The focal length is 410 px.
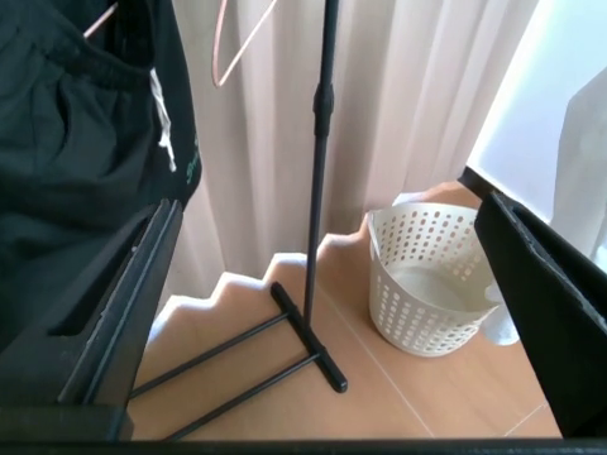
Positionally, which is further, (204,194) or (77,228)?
(204,194)

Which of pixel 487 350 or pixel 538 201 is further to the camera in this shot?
pixel 538 201

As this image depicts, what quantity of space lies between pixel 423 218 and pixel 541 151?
539 millimetres

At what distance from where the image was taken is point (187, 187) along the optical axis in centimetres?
73.8

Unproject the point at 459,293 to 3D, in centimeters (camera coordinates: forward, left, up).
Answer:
(138.2, -51.3, -21.8)

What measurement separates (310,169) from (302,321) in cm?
45.2

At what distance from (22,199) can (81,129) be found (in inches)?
3.38

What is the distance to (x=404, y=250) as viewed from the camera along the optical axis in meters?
1.396

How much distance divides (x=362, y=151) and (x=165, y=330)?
835mm

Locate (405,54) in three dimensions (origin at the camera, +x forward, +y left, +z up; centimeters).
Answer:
(112.0, -27.1, 46.3)

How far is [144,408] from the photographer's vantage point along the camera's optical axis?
1.137m

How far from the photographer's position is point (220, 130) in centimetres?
95.1

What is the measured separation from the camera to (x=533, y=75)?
1385 millimetres

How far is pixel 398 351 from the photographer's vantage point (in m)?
1.291

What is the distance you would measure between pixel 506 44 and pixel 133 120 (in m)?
1.267

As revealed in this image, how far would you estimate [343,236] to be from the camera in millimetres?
1595

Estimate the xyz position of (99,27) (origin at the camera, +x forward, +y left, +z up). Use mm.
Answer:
(468, 232, 228)

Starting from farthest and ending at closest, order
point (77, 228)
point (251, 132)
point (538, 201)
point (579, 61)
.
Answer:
point (538, 201)
point (579, 61)
point (251, 132)
point (77, 228)

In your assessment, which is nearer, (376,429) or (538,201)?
(376,429)

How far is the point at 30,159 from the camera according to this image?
364mm

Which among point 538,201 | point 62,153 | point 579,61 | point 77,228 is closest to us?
point 62,153

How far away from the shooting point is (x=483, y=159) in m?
1.688
